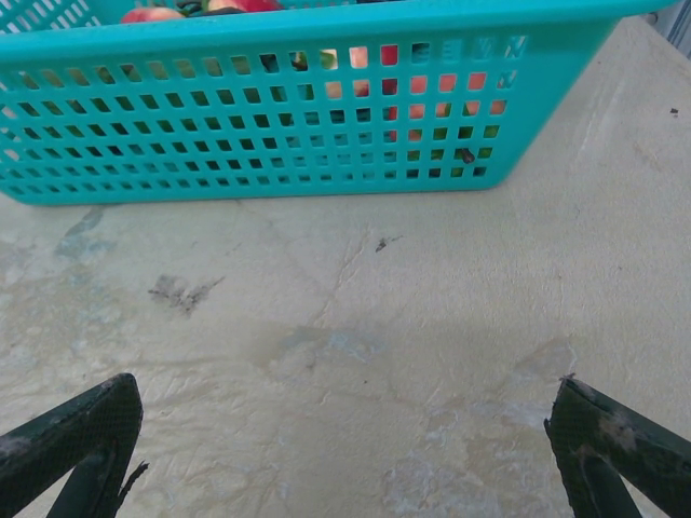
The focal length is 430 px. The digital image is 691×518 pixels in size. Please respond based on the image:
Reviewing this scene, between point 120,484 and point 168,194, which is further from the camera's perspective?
point 168,194

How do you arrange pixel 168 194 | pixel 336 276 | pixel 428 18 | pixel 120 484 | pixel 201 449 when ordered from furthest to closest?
pixel 168 194 > pixel 336 276 > pixel 201 449 > pixel 428 18 > pixel 120 484

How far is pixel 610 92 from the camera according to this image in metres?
0.269

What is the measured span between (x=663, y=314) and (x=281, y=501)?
16.4 cm

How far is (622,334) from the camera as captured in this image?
0.167 m

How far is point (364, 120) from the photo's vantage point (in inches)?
7.01

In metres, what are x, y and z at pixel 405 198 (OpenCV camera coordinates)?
(0.033, -0.031, 0.225)

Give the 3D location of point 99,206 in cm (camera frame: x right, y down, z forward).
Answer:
(-14.1, -2.9, 24.5)

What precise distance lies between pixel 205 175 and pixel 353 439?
143 mm

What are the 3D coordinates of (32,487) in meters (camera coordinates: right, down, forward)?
(-0.047, 0.035, 0.064)

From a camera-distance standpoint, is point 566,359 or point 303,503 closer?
point 303,503

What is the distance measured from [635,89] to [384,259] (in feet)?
0.686

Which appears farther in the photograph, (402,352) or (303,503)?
(402,352)

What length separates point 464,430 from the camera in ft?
0.493

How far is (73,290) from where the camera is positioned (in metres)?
0.208

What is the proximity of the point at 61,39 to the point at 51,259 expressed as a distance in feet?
0.420

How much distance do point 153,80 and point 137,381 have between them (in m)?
0.119

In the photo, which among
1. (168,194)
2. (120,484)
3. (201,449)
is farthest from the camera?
(168,194)

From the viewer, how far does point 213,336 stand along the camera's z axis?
7.26 inches

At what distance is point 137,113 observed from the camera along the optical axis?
175mm

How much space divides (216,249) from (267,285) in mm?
38

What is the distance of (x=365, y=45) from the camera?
0.450 ft

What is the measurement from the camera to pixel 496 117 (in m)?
0.173
